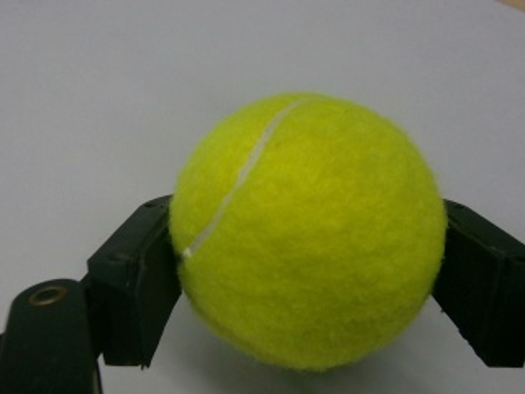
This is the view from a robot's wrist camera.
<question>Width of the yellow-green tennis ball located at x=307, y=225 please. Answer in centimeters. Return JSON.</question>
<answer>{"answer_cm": 6}</answer>
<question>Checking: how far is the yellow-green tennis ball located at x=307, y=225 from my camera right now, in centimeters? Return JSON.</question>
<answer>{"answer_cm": 6}</answer>
